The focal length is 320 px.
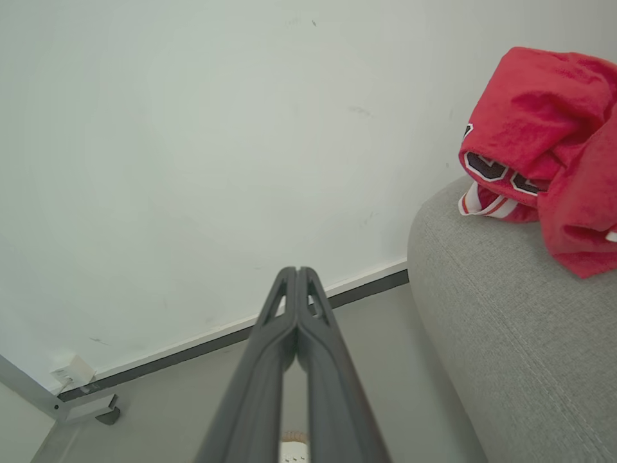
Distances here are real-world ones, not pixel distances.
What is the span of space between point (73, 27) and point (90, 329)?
730mm

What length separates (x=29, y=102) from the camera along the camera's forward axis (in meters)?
0.579

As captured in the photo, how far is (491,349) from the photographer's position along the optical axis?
25.2cm

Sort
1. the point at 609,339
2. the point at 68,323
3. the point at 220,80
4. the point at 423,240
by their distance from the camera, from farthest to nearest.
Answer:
1. the point at 68,323
2. the point at 220,80
3. the point at 423,240
4. the point at 609,339

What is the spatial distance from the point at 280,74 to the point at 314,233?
0.324m

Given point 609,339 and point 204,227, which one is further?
point 204,227

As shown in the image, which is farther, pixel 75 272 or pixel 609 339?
pixel 75 272

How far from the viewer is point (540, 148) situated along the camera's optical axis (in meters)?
0.253

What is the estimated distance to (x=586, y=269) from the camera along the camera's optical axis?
0.217 metres

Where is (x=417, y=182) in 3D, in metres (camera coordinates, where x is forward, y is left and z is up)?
(0.673, -0.226, 0.101)

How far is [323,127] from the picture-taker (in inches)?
24.27

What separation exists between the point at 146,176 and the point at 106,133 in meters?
0.104

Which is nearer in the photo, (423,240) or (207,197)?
(423,240)

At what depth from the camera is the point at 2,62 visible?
54.5 centimetres

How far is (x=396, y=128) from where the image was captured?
62.1 cm

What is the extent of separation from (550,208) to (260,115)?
0.501 m

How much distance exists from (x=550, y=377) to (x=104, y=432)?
40.92 inches

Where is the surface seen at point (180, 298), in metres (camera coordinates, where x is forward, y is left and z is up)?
(0.799, 0.336, -0.173)

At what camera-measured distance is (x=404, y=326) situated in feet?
2.245

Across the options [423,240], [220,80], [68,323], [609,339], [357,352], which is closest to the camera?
[609,339]

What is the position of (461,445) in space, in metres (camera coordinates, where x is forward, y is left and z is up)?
(0.453, -0.234, -0.326)

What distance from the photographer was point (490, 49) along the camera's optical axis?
56.2 cm

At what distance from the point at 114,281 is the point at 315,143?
1.976 feet
